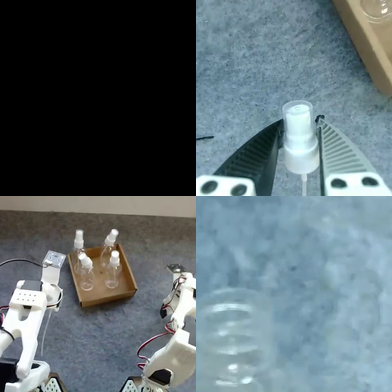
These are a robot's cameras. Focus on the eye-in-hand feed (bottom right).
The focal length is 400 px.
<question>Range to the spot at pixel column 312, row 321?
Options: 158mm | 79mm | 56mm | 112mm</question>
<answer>112mm</answer>
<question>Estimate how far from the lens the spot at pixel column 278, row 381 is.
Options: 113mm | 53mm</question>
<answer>113mm</answer>
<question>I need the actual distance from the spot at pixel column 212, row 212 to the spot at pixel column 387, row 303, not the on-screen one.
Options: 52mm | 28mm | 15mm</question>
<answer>52mm</answer>
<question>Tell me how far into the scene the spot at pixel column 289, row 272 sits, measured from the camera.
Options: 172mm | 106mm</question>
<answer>106mm</answer>
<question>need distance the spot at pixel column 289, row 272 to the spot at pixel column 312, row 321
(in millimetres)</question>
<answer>16mm</answer>
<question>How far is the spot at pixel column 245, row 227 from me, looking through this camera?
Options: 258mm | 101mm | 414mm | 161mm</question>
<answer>101mm</answer>
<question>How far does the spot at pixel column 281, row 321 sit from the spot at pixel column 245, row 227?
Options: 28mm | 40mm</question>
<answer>28mm</answer>
